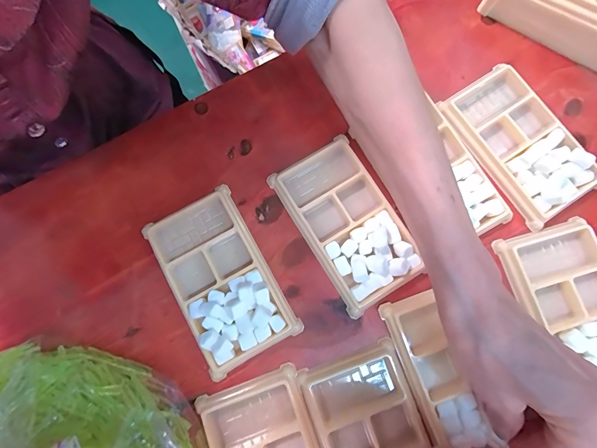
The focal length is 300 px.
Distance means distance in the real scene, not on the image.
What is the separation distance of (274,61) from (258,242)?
0.574 ft

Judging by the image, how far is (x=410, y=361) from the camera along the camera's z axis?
0.229m

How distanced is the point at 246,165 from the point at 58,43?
15.3 centimetres

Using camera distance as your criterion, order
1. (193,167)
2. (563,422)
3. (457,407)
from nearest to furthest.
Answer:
(563,422), (457,407), (193,167)

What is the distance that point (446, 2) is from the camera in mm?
304

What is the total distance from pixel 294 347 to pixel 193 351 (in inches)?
3.18

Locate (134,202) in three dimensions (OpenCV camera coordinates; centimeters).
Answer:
(-14.2, -1.8, 26.4)

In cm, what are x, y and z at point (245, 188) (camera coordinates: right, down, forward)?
(-4.7, -3.1, 26.8)

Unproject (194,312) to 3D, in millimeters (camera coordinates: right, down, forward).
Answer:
(-80, 68, 234)

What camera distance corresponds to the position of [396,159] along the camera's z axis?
191 millimetres

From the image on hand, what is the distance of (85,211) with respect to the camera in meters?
0.263

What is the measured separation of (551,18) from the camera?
0.270m

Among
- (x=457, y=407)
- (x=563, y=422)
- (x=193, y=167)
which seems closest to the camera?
(x=563, y=422)

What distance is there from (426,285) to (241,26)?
2.128ft

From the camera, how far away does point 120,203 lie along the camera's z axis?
264 mm

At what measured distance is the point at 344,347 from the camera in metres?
0.244

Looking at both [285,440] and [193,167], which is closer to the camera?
[285,440]

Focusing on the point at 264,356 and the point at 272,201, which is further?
the point at 272,201

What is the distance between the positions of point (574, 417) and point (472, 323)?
0.060 meters

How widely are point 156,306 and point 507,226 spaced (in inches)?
11.97

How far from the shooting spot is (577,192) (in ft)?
0.834

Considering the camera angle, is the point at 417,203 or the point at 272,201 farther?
the point at 272,201

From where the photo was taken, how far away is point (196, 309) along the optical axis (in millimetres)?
234
